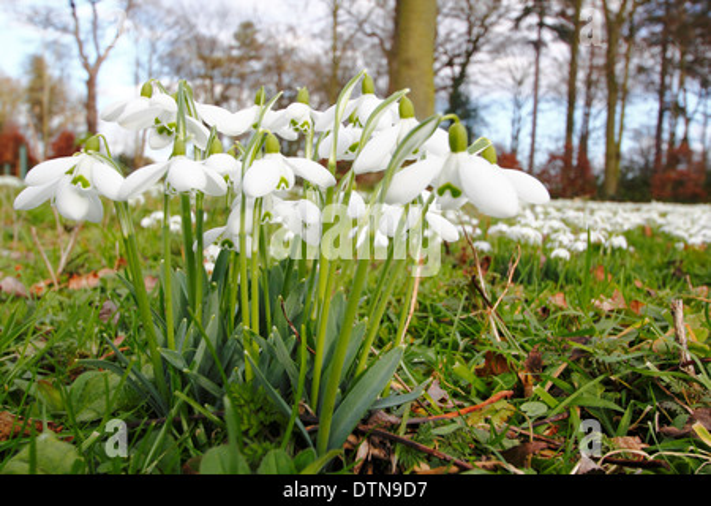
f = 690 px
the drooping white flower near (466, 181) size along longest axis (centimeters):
4.3
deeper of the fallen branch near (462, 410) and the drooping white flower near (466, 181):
fallen branch
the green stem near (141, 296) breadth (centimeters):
0.4
